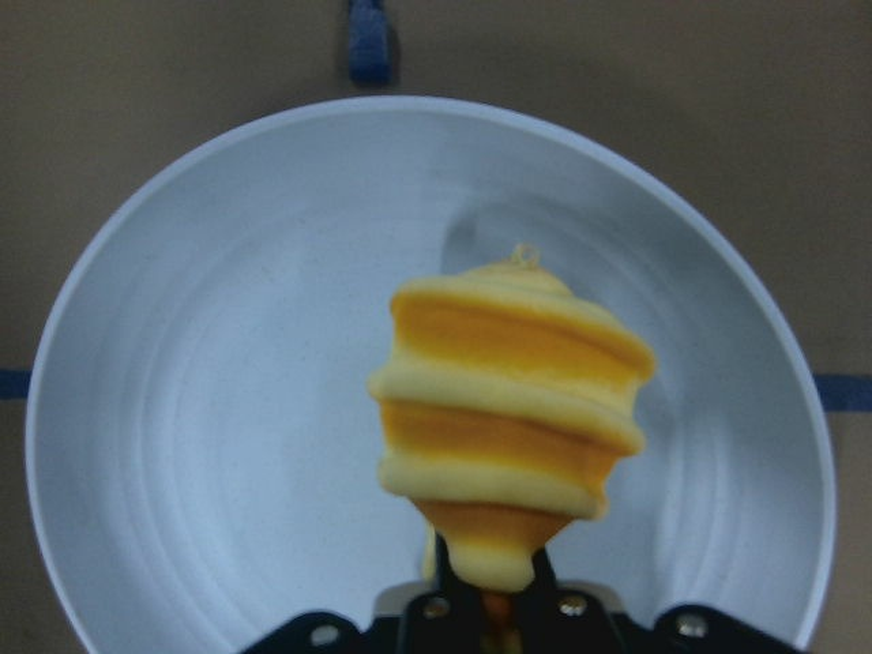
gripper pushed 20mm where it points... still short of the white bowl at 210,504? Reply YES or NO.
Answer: YES
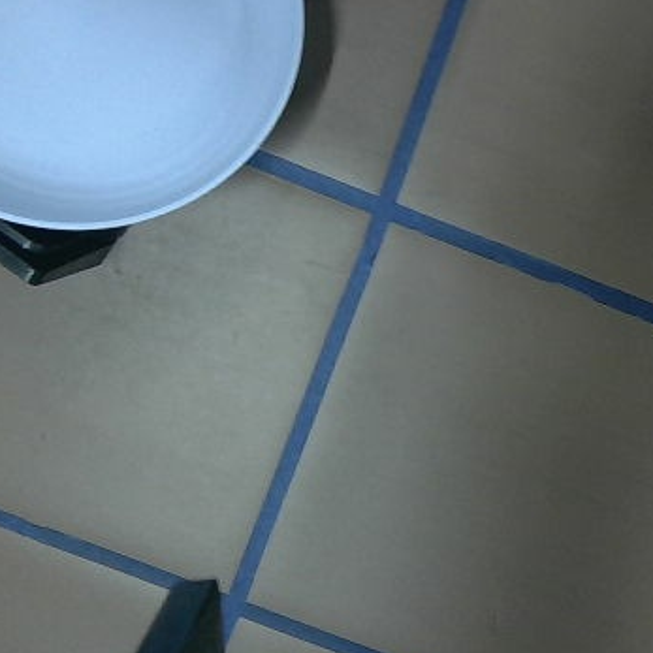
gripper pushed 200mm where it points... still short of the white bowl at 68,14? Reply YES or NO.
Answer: YES
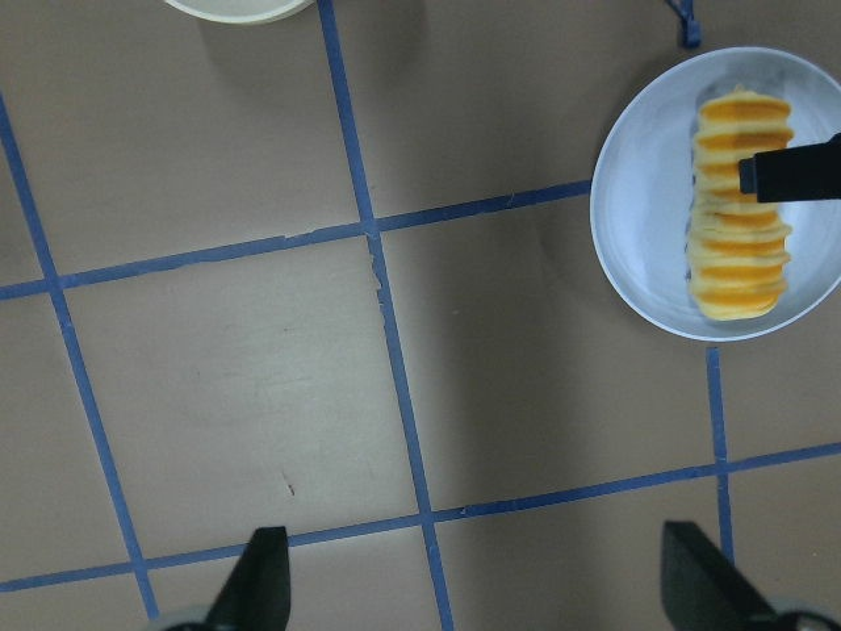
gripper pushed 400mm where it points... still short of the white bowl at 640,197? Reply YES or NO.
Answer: NO
